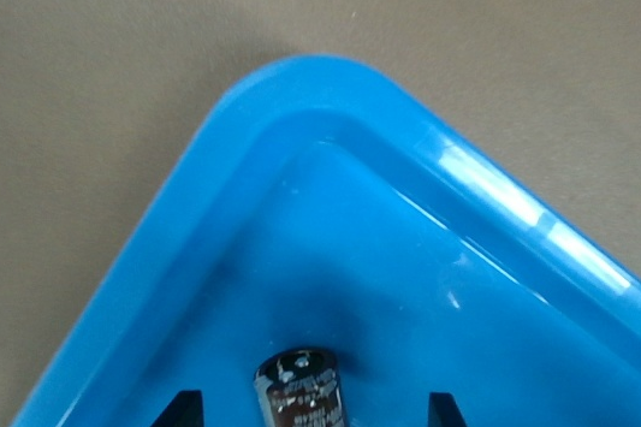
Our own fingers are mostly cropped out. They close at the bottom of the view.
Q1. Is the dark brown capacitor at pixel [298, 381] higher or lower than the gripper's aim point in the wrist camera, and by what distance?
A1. 1.8 cm up

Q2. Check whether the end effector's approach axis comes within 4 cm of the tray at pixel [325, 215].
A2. no

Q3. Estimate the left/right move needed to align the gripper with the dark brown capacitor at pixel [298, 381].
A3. 0.5 cm to the left

